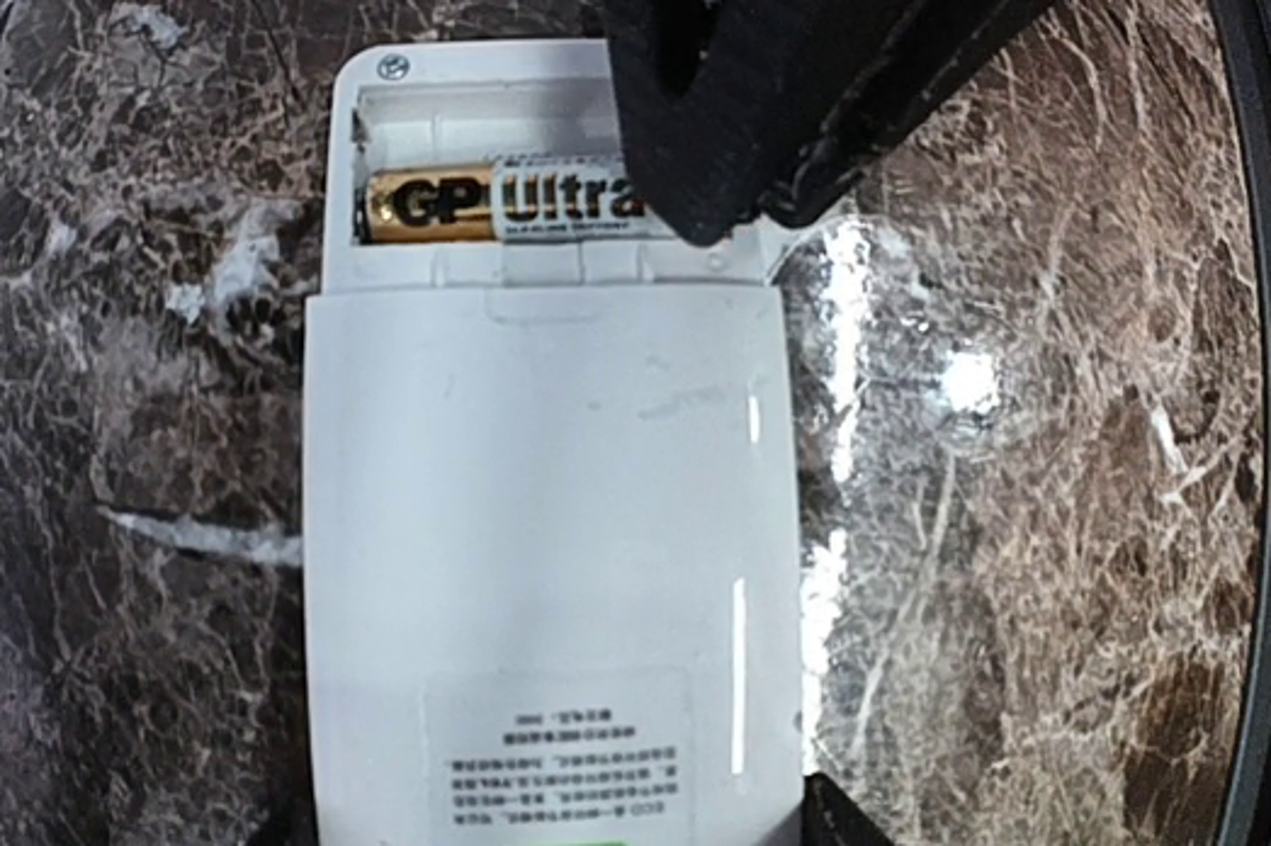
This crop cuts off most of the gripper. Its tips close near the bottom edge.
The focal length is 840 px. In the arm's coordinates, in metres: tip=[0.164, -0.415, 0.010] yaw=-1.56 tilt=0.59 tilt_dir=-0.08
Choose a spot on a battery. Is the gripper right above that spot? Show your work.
Battery: pixel (513, 198)
Going straight down, the gripper lands at: (566, 824)
Offset right in the picture ~ -0.005 m
Offset up in the picture ~ 0.074 m
Picture right, in the arm's axes = (cos(yaw), sin(yaw)) = (cos(-1.56), sin(-1.56)) = (0.011, -1.000)
Picture up, in the arm's axes = (-sin(yaw), cos(yaw)) = (1.000, 0.011)
Move = offset right * picture right + offset up * picture up = -0.005 * (0.011, -1.000) + 0.074 * (1.000, 0.011) = (0.074, 0.006) m
Target = tip + move = (0.164, -0.415) + (0.074, 0.006) = (0.238, -0.409) m
Length of the move = sqrt(0.074**2 + 0.006**2) = 0.074 m
Lined up (within 0.02 m)? 0.074 >= 0.02, so no
